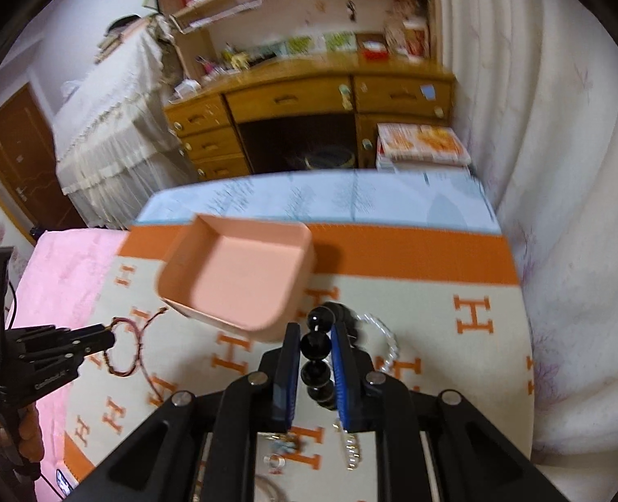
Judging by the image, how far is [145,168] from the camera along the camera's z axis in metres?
1.064

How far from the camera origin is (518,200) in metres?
0.351

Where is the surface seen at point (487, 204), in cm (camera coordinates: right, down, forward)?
(27.2, -7.6, 30.8)

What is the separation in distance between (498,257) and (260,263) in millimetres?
308

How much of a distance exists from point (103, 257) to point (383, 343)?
84.5cm

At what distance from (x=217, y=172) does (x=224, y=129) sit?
269 millimetres

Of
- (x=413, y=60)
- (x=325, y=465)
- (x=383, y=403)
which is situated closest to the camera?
(x=383, y=403)

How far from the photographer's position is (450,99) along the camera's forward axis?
2.067 ft

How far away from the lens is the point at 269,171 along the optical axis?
1221 millimetres

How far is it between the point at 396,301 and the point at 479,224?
0.176 metres

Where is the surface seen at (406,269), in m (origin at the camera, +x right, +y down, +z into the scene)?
(0.112, 0.021, 0.270)

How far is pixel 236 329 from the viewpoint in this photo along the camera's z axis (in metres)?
0.233

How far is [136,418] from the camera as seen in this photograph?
20.6 cm

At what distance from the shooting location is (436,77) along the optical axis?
0.585m

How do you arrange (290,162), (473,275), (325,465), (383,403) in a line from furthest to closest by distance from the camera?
(290,162) → (473,275) → (325,465) → (383,403)

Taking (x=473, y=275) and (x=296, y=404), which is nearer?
(x=296, y=404)

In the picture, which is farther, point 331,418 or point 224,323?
point 224,323

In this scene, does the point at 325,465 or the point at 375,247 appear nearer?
the point at 325,465

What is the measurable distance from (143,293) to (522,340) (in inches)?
20.26

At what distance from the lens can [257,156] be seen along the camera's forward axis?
1112 millimetres

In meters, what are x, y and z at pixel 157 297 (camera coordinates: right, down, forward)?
(-0.223, 0.065, 0.314)

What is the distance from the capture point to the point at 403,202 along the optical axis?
0.335 m

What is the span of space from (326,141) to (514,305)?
1.197 meters
